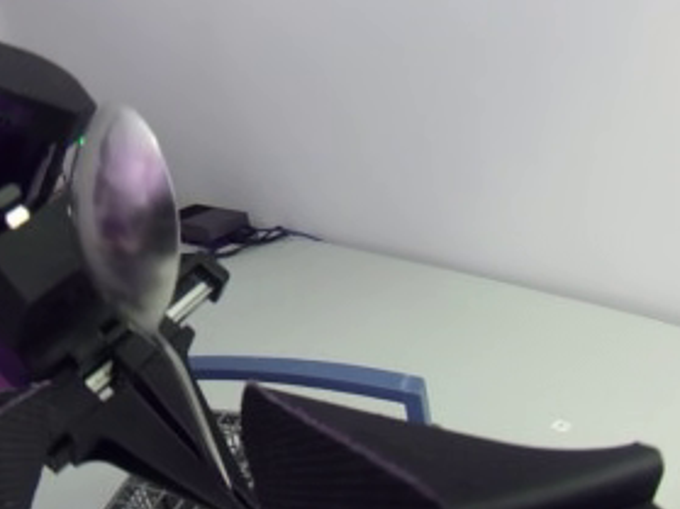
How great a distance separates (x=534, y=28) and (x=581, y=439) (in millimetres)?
506

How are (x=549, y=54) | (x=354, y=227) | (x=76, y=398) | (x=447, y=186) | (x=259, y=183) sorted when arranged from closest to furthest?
(x=76, y=398)
(x=549, y=54)
(x=447, y=186)
(x=354, y=227)
(x=259, y=183)

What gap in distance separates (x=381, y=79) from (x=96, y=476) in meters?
0.743

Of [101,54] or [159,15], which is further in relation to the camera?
[101,54]

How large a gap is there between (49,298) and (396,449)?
0.435 feet

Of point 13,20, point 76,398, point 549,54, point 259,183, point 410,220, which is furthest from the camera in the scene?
point 13,20

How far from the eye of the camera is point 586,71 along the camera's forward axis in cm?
65.9

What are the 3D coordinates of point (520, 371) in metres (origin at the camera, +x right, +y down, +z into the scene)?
(0.228, 0.137, 0.646)

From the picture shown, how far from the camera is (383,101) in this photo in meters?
0.931

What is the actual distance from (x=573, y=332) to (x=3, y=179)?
2.285 ft

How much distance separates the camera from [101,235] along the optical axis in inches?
5.25

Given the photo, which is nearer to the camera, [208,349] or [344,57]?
[208,349]

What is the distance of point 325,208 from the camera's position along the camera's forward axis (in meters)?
1.148

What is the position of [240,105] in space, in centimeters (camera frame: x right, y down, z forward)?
(-21.6, -33.8, 121.7)

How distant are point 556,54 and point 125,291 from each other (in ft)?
2.316

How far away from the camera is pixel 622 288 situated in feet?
2.393

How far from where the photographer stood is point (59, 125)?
0.635 ft

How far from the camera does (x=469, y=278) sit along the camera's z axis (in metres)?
0.905

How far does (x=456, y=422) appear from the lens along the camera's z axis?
0.581m

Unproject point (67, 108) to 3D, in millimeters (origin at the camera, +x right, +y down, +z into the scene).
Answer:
(-105, -60, 195)

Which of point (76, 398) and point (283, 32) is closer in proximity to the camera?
point (76, 398)

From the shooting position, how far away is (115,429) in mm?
188

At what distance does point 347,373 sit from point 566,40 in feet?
1.892
